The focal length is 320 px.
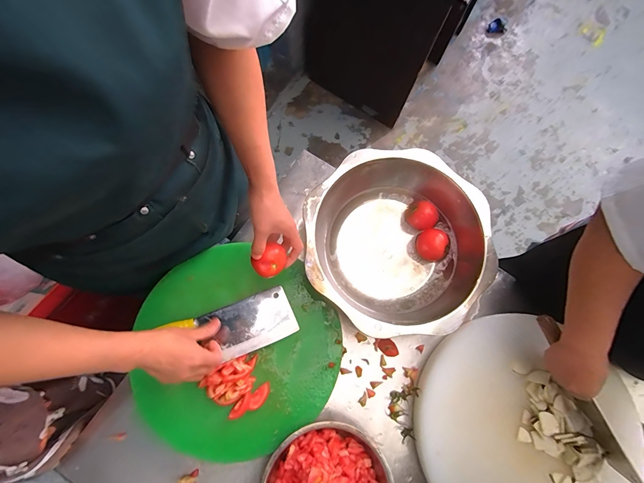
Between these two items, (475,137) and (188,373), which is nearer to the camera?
(188,373)

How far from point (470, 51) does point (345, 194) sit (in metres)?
1.621

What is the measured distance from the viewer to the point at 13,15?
0.145 m

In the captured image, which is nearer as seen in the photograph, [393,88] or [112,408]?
[112,408]

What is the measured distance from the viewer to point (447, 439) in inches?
24.07

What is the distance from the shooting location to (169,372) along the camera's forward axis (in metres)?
0.467

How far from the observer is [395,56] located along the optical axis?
1264 mm

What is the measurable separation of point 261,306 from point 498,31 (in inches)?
82.86

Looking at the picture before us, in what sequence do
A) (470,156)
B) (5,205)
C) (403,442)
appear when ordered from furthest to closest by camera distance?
(470,156)
(403,442)
(5,205)

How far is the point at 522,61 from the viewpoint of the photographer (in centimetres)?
177.2

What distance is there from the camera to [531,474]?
1.932 feet

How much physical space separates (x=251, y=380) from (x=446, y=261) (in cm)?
47.3

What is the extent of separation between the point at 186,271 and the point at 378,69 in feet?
3.999

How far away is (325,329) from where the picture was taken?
624 mm

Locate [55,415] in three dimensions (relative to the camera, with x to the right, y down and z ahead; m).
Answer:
(-0.520, 0.341, 0.617)

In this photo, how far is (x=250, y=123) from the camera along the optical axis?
0.430 meters

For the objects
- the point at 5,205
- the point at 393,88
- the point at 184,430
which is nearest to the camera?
the point at 5,205

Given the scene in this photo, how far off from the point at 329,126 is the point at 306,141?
15.7 centimetres

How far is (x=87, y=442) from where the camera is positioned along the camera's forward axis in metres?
0.622

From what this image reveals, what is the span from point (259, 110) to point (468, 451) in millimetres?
705

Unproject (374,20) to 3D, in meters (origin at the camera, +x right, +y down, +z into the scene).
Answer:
(0.197, -0.825, 1.178)

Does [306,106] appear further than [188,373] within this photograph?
Yes

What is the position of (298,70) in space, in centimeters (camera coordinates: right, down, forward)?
(-11.4, -84.2, 155.1)
